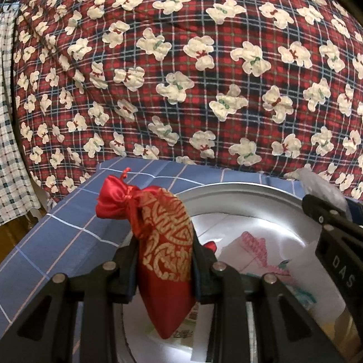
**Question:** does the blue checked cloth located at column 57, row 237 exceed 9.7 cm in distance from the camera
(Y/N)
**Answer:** Y.

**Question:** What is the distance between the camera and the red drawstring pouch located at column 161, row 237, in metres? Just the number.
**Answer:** 0.083

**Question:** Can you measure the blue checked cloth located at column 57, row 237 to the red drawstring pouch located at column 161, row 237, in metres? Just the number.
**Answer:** 0.222

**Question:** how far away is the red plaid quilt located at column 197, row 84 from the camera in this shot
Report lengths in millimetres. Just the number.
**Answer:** 301

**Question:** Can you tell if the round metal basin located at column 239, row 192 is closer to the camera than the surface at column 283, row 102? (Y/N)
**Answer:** Y.

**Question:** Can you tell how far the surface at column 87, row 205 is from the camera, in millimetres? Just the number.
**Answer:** 273

